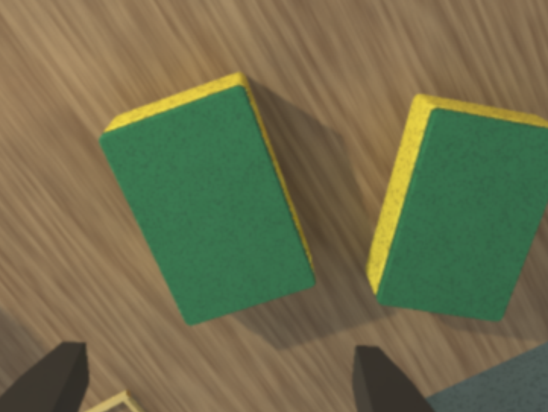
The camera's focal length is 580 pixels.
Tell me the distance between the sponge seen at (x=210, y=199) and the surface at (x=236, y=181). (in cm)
roughly 1.4cm
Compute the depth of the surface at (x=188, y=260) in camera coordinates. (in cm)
roughly 25.4cm
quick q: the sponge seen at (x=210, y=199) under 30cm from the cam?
yes
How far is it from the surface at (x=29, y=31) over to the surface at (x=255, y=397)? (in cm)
roughly 22.2cm
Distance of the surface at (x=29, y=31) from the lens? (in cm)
roughly 24.1cm
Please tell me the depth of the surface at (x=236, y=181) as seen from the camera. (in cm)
roughly 24.0cm
